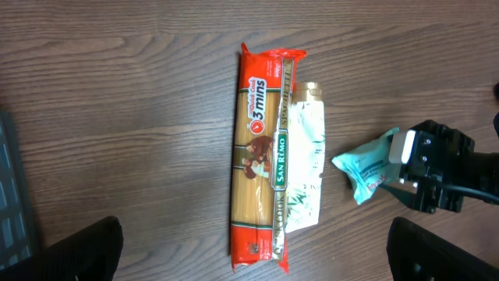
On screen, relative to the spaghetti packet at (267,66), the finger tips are lower.
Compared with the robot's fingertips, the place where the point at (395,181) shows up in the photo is higher.
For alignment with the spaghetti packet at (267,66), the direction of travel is right.
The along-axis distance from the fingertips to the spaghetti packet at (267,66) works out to 27.3 centimeters.
